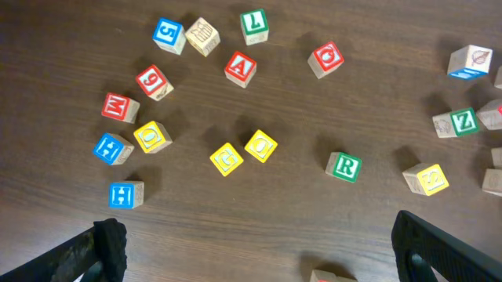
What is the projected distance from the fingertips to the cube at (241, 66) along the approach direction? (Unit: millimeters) approximately 253 mm
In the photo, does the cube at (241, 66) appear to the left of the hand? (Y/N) Y
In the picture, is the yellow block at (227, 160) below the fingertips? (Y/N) N
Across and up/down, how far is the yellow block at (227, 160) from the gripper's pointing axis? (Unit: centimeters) left 2.8 cm / down 8.6 cm
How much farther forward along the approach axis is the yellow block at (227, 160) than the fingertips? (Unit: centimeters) approximately 19.9 cm
